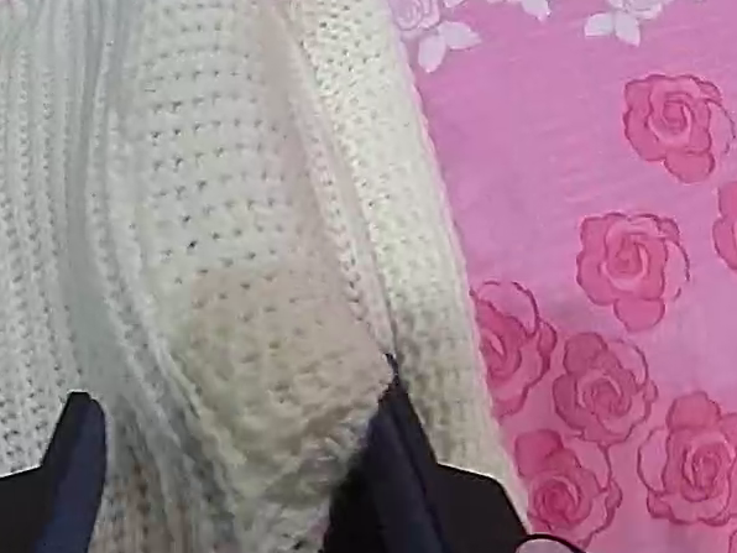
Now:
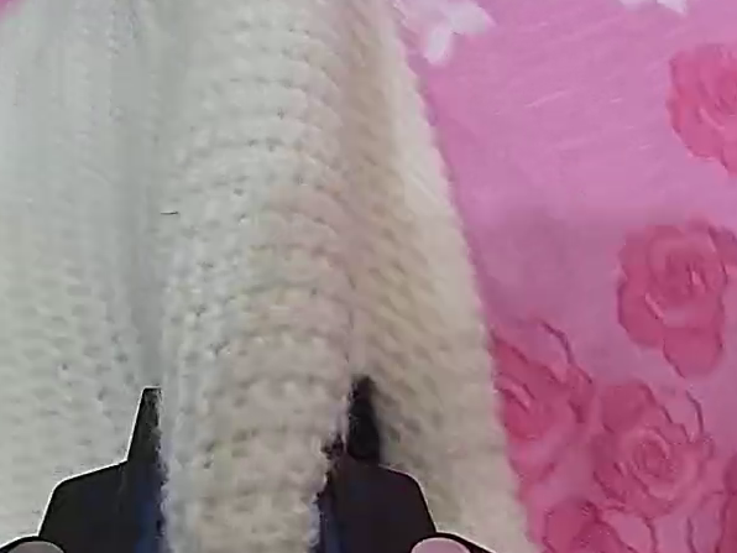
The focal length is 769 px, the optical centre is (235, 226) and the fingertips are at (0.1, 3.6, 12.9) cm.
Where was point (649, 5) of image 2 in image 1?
[610, 37]
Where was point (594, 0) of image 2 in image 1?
[564, 30]
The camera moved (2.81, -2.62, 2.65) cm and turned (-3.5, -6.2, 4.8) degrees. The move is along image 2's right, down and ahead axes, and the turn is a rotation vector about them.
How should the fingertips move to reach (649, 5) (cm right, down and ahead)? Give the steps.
Match in image 1: (610, 37)
Lens distortion: noticeable, but triangulation still works here
With the camera's turn undone = (610, 37) rotated by (3.5, 6.2, -4.8) degrees = (707, -64)
Disparity in y = -64 − 5 = -69 px
Pixels from centre = -64 − 226 = -290 px
Depth = (focal length × move down − pixels from centre × move ahead) ÷ disparity = (769 × (-2.62) − (-290) × 2.65) ÷ (-69) = (-2014.78 − (-768.5)) ÷ (-69) = -1246.28 ÷ (-69) = 18.1 cm
Right of the camera ≈ 11.3 cm
Down from the camera ≈ -6.0 cm
From the fingertips = (right, down, depth) − fingertips = (11.3, -6.0, 18.1) − (0.1, 3.6, 12.9) = (11.2, -9.6, 5.2) cm
Is that point where the fingertips would close? no
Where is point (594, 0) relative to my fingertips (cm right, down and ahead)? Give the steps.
Match in image 1: (564, 30)
Lens distortion: noticeable, but triangulation still works here
With the camera's turn undone = (564, 30) rotated by (3.5, 6.2, -4.8) degrees = (654, -66)
Disparity in y = -66 − 0 = -66 px
Pixels from centre = -66 − 226 = -292 px
Depth = (focal length × move down − pixels from centre × move ahead) ÷ disparity = (769 × (-2.62) − (-292) × 2.65) ÷ (-66) = (-2014.78 − (-773.8)) ÷ (-66) = -1240.98 ÷ (-66) = 18.8 cm
Right of the camera ≈ 9.8 cm
Down from the camera ≈ -6.2 cm
From the fingertips = (right, down, depth) − fingertips = (9.8, -6.2, 18.8) − (0.1, 3.6, 12.9) = (9.7, -9.8, 5.9) cm
Is that point where the fingertips would close? no
